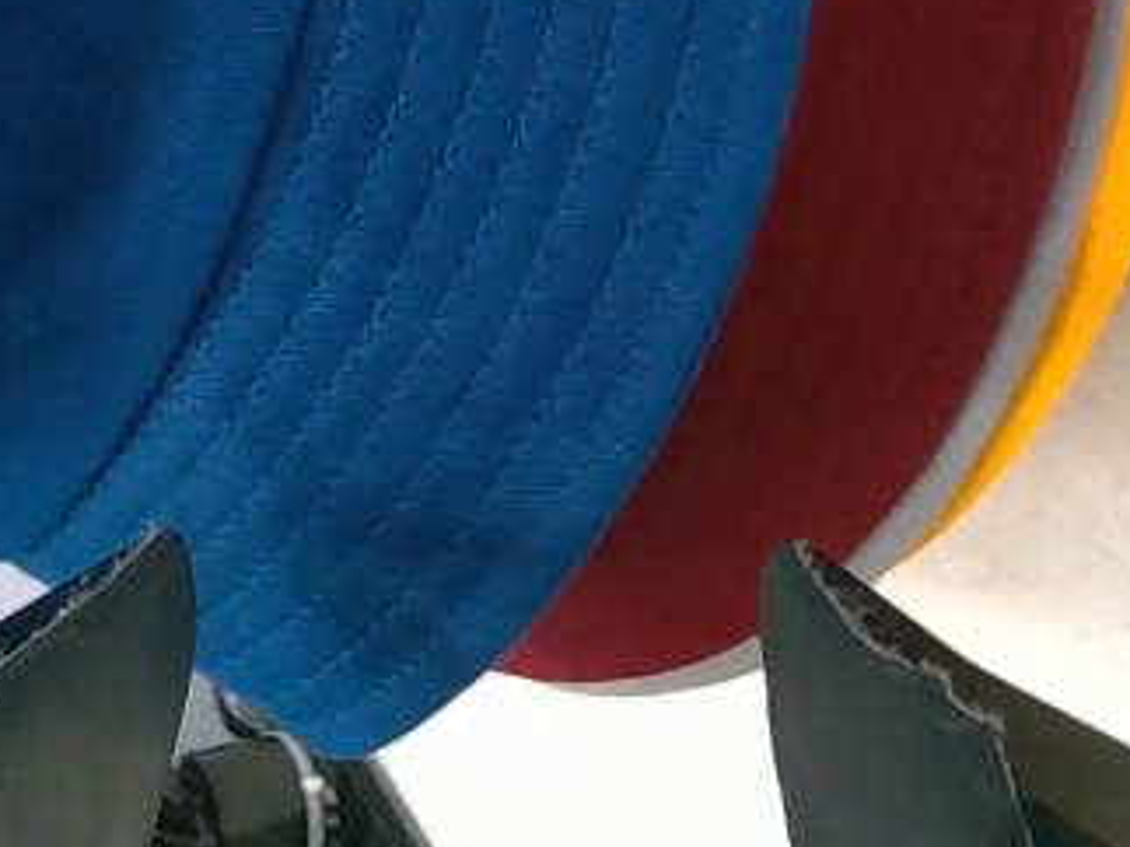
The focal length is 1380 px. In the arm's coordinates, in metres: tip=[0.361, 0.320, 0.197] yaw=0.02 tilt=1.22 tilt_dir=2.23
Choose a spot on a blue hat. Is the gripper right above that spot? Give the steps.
Blue hat: pixel (68, 57)
Spot straight below the gripper: (572, 564)
Offset right in the picture ≈ -0.010 m
Offset up in the picture ≈ 0.052 m
Picture right, in the arm's axes = (cos(yaw), sin(yaw)) = (cos(0.02), sin(0.02)) = (1.000, 0.020)
Picture up, in the arm's axes = (-sin(yaw), cos(yaw)) = (-0.020, 1.000)
Move = offset right × picture right + offset up × picture up = -0.010 × (1.000, 0.020) + 0.052 × (-0.020, 1.000) = (-0.011, 0.052) m
Target = tip + move = (0.361, 0.320) + (-0.011, 0.052) = (0.350, 0.372) m
Length of the move = √((-0.011)² + 0.052²) = 0.053 m
Lined up (within 0.02 m)? 0.053 ≥ 0.02, so no
